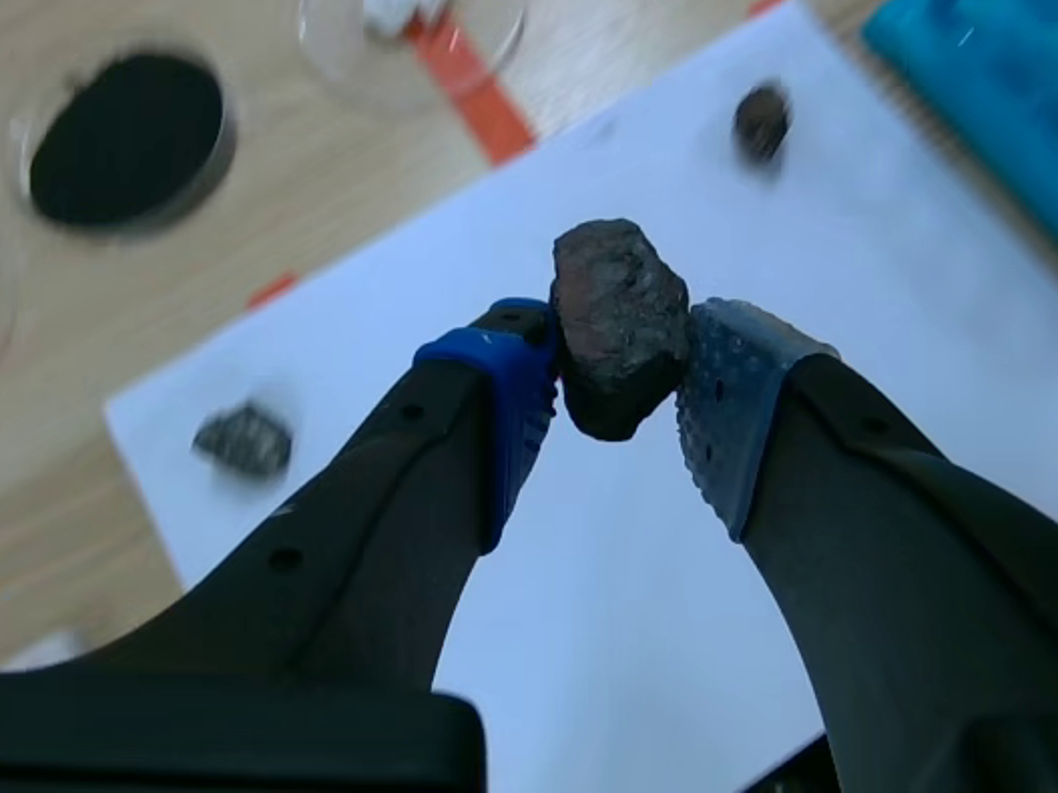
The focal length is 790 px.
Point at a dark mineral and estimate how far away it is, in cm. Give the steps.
Position in the image: (619, 302)
Edge pixels: (609, 221), (636, 426)
Size in the image = √((636 − 609)² + (426 − 221)²) = 207 px
Actual size ≈ 3.6 cm
Distance = focal length × actual size / size in the image = 790 × 3.6 / 207 = 13.7 cm
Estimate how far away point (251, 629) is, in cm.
6.9
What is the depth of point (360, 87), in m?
0.292
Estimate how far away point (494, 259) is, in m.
0.270
